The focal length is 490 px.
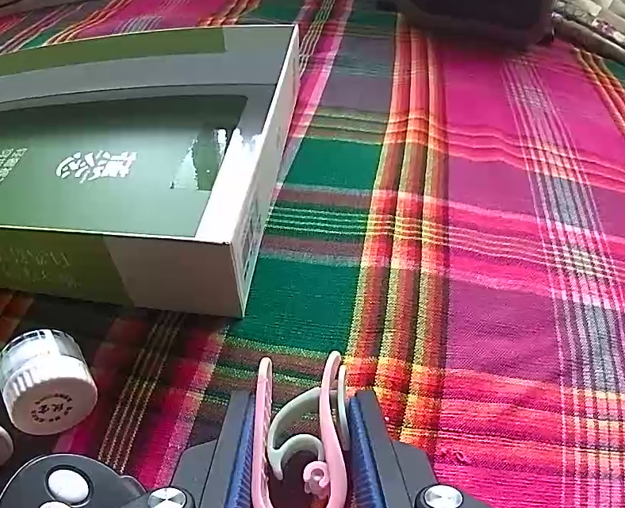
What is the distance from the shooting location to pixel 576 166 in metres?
0.215

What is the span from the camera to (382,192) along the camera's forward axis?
19.6 cm

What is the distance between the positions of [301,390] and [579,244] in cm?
12.7

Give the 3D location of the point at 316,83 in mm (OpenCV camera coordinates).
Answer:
(2, -95, 261)

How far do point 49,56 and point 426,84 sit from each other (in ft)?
0.741

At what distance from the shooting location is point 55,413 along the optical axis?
4.61 inches

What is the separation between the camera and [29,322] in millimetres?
151

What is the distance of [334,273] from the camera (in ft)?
0.546

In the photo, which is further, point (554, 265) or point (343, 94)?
point (343, 94)

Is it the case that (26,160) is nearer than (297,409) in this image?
No

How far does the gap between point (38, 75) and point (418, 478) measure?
0.299 metres

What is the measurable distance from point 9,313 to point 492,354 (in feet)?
0.551

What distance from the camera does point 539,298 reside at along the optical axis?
159mm

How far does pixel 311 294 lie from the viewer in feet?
0.527

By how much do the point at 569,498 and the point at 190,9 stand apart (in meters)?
0.415

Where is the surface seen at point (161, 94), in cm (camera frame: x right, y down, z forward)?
(-8.2, -8.9, 24.9)

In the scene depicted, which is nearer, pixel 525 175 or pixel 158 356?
pixel 158 356

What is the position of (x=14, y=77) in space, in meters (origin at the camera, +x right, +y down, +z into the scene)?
(-0.187, -0.116, 0.254)

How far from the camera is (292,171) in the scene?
8.09 inches

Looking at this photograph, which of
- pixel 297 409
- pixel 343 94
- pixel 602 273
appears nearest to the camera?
pixel 297 409

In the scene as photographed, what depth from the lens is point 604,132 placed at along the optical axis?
24.3cm

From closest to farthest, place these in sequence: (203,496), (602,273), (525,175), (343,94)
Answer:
(203,496) < (602,273) < (525,175) < (343,94)

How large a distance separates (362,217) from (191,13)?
0.276 meters
